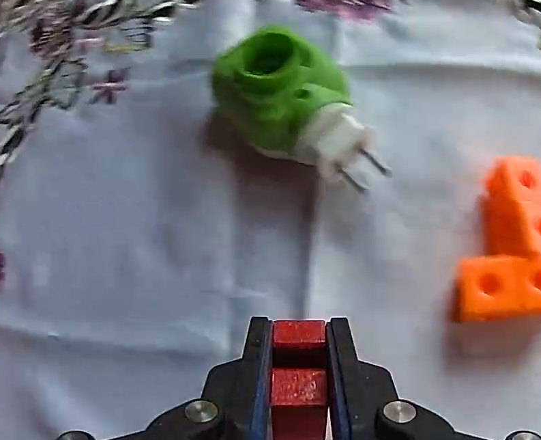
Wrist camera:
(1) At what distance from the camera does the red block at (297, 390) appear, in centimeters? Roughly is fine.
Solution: 10
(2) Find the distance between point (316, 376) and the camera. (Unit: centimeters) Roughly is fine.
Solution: 10
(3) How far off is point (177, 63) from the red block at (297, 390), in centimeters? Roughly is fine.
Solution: 19
